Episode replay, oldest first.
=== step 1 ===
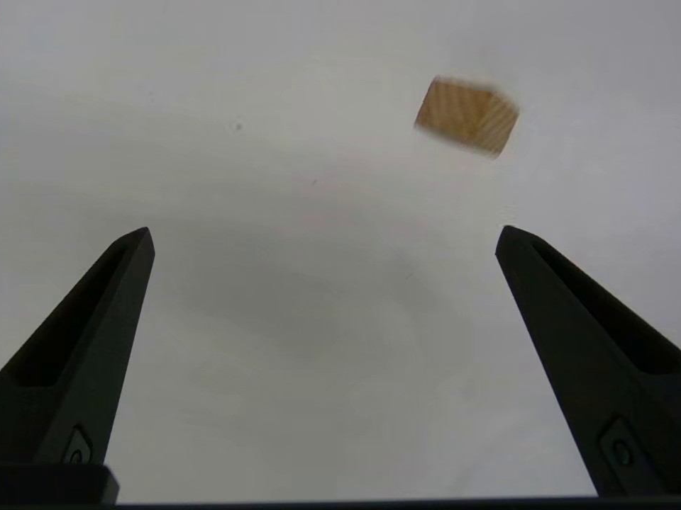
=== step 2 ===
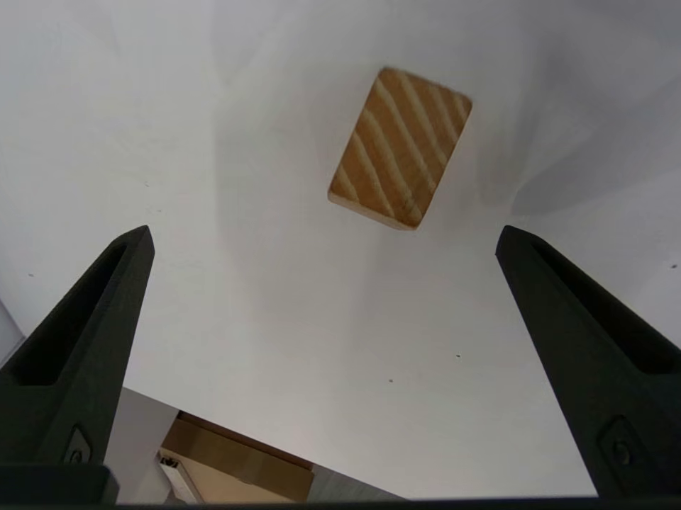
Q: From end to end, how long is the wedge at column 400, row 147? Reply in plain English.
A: The overall length of the wedge at column 400, row 147 works out to 3.7 cm.
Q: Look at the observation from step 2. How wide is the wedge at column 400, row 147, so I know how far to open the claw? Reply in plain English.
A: The wedge at column 400, row 147 has a width of 2.5 cm.
